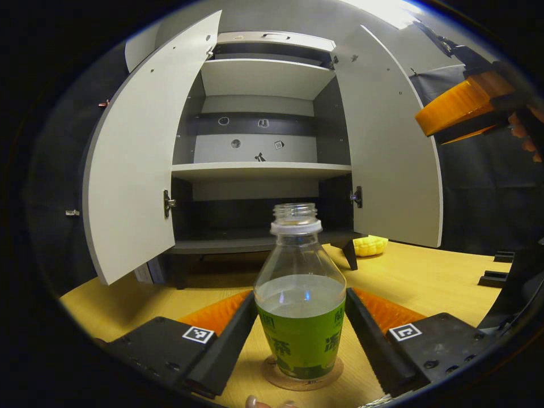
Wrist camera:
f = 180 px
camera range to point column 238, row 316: 9.9 cm
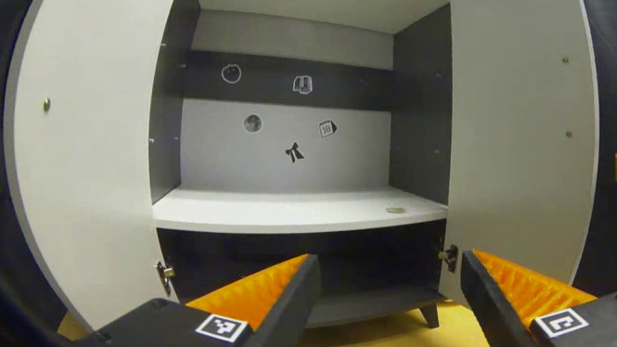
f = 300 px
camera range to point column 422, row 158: 56.9 cm
